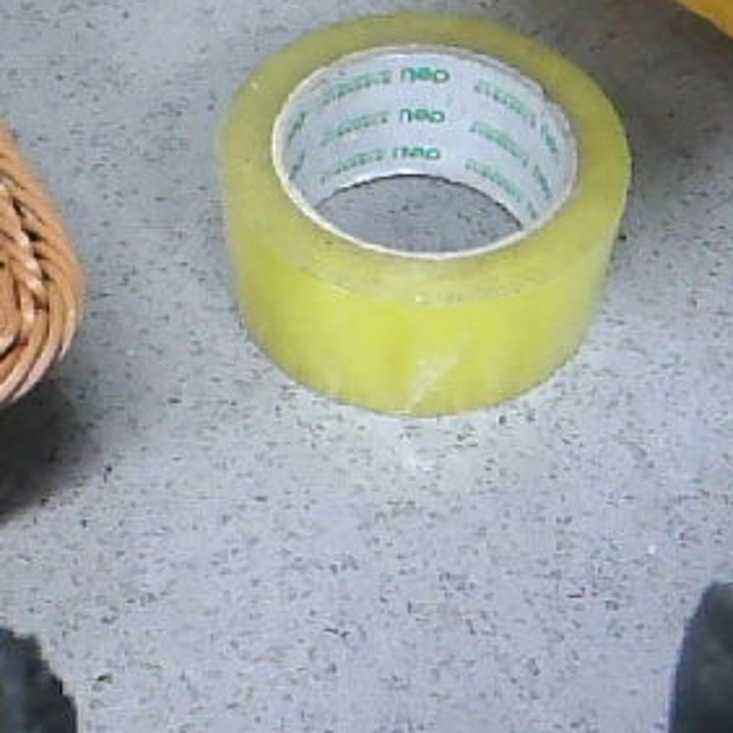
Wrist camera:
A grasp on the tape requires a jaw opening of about 10.2 cm.
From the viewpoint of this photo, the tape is 37.9 cm away.
